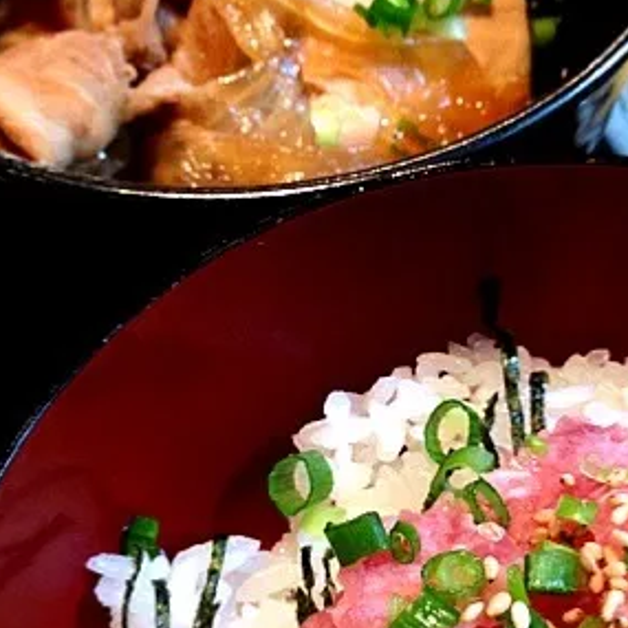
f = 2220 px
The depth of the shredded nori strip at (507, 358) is 32 cm.
